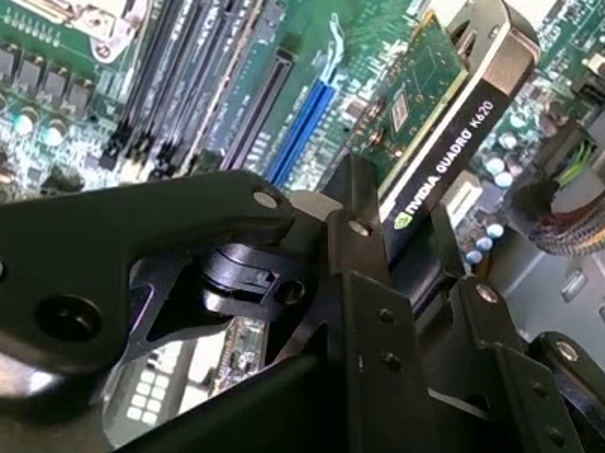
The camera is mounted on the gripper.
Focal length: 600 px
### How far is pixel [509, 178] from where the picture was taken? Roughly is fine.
27 centimeters

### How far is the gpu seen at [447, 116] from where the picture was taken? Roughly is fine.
12 centimeters

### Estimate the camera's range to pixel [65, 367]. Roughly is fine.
6 centimeters

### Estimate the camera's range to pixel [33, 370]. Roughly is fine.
6 centimeters

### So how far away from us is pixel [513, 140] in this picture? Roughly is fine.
27 centimeters

